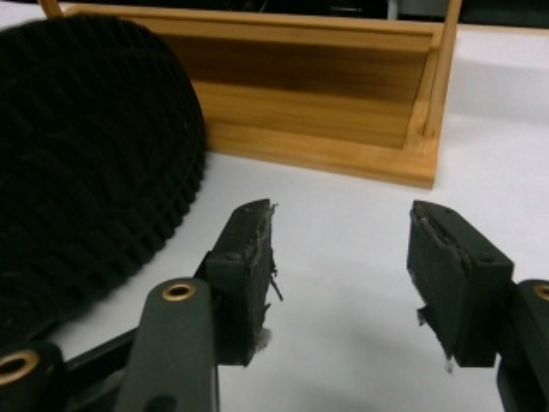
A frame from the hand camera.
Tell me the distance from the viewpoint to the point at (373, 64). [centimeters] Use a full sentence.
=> Relative to the camera, the point at (373, 64) sits at a depth of 30.6 cm.
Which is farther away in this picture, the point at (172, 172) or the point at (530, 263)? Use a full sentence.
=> Between the point at (172, 172) and the point at (530, 263), the object deeper in the scene is the point at (172, 172).
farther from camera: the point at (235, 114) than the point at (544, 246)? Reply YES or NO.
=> YES.
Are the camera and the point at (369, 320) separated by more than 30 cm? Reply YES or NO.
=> NO.
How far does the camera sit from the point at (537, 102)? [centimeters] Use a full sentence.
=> The range from the camera to the point at (537, 102) is 24.9 cm.
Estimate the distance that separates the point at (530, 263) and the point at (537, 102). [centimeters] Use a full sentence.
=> The vector from the point at (530, 263) to the point at (537, 102) has a length of 15.1 cm.
